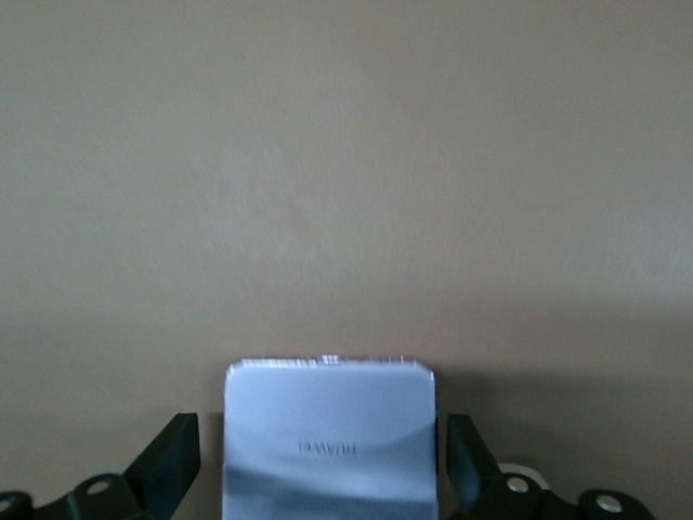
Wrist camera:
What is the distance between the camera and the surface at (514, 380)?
around 16 cm

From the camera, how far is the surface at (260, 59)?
around 17 cm

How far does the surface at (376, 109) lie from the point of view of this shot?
around 17 cm

